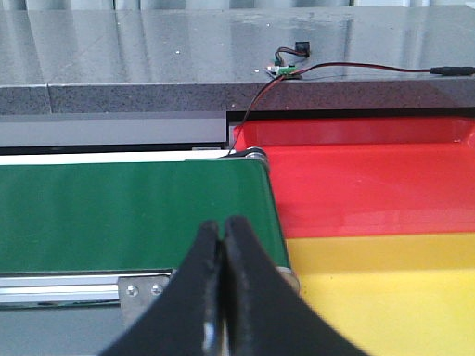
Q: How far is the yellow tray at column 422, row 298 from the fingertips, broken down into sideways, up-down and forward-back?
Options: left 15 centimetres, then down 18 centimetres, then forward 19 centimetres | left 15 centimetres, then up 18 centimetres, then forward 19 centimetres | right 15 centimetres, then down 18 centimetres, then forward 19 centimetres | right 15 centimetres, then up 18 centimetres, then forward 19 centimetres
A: right 15 centimetres, then down 18 centimetres, then forward 19 centimetres
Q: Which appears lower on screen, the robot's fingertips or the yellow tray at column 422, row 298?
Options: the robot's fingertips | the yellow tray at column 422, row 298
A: the yellow tray at column 422, row 298
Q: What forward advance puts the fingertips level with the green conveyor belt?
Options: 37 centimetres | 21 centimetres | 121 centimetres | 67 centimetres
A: 21 centimetres
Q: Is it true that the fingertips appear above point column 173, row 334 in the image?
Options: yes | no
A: yes
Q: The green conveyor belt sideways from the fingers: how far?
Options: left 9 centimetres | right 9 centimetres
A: left 9 centimetres
